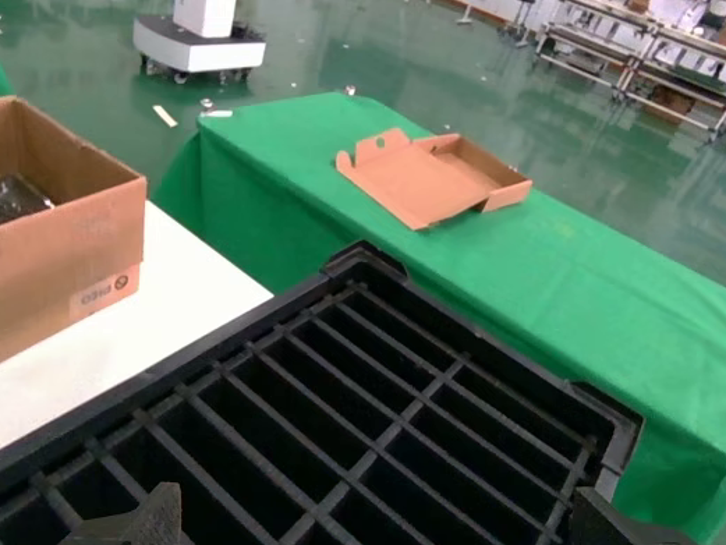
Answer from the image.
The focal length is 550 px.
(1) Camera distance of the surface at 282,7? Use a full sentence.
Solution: Measured from the camera, the surface at 282,7 is 530.1 centimetres away.
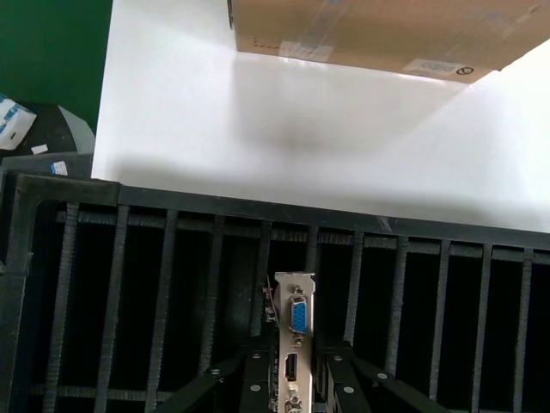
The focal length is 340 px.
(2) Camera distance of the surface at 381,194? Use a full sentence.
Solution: Measured from the camera, the surface at 381,194 is 41.3 centimetres away.
